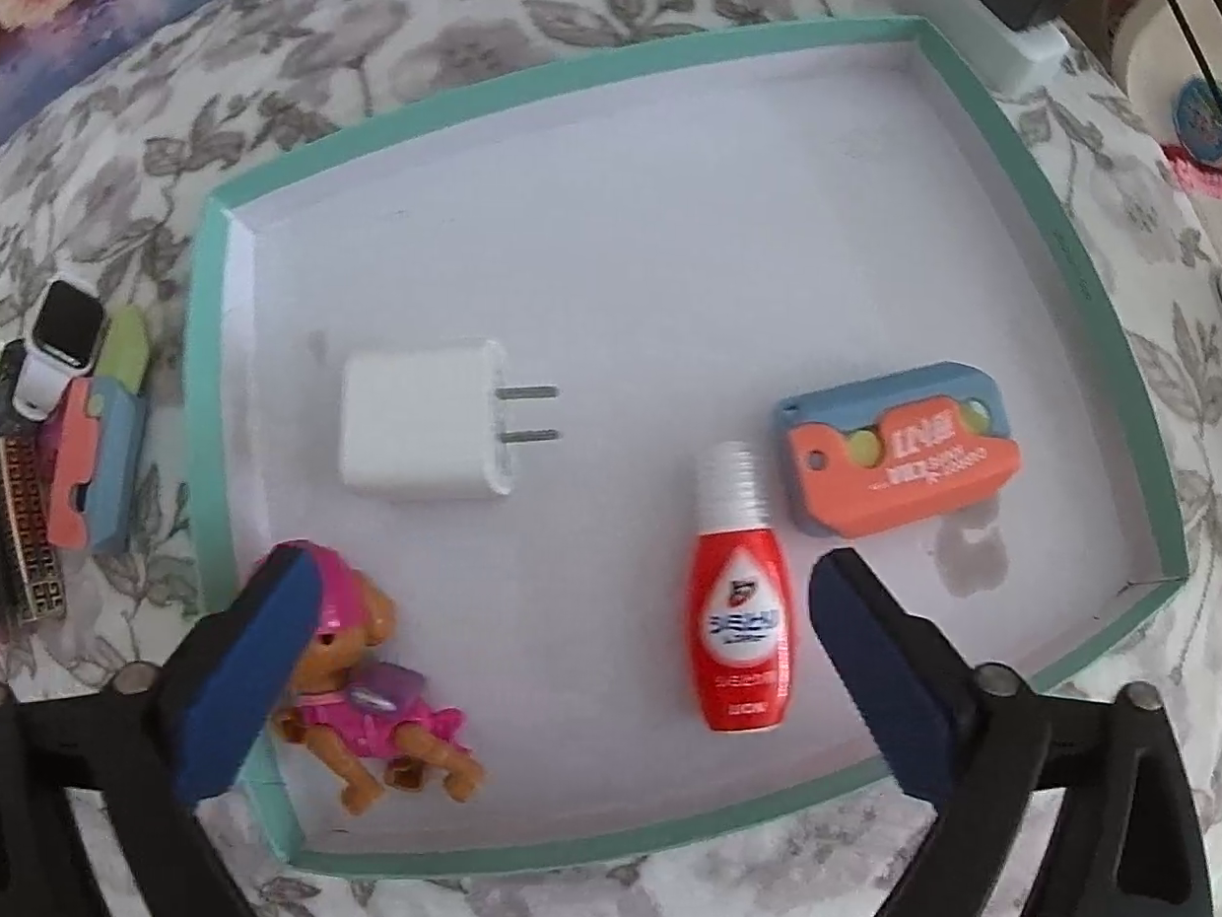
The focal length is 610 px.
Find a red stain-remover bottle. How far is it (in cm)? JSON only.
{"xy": [737, 617], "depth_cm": 13.6}
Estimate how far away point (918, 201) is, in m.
0.186
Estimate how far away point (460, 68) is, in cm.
23.6
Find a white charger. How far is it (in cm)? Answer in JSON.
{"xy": [426, 430], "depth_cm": 15.4}
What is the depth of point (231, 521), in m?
0.169
